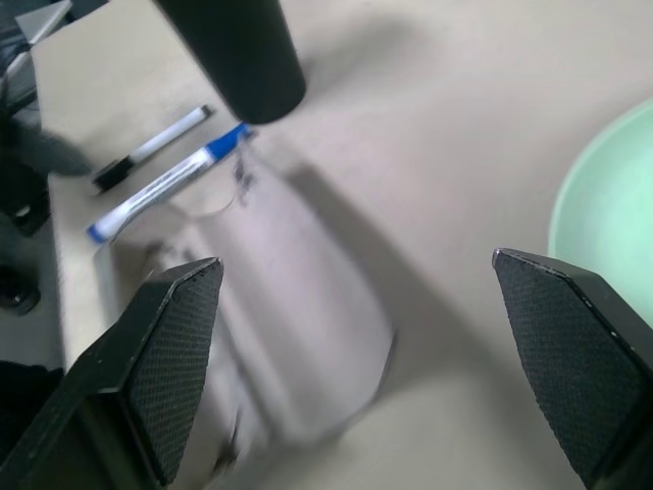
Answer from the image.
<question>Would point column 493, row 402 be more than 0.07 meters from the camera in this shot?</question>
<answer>Yes</answer>
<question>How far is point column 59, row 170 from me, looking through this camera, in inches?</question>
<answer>10.0 inches</answer>
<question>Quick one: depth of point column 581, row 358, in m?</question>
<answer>0.069 meters</answer>
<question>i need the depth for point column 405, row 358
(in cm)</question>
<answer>16.5 centimeters</answer>
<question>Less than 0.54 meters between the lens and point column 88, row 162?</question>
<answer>Yes</answer>
